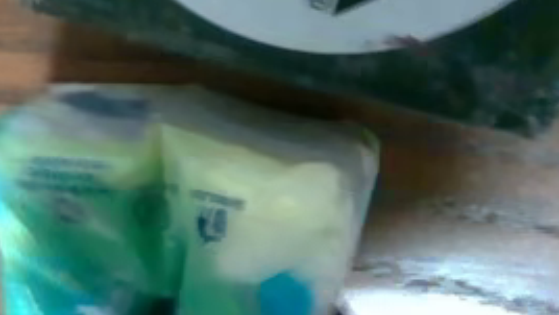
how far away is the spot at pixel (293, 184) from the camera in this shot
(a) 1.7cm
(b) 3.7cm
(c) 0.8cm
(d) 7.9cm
d
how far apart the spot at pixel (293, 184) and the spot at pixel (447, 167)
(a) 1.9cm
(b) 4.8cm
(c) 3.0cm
c
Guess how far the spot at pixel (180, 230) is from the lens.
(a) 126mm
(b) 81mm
b
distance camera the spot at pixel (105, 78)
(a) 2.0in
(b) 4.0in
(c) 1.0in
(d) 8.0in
b
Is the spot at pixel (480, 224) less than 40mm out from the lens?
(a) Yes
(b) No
b
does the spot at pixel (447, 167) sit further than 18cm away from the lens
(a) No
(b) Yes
a
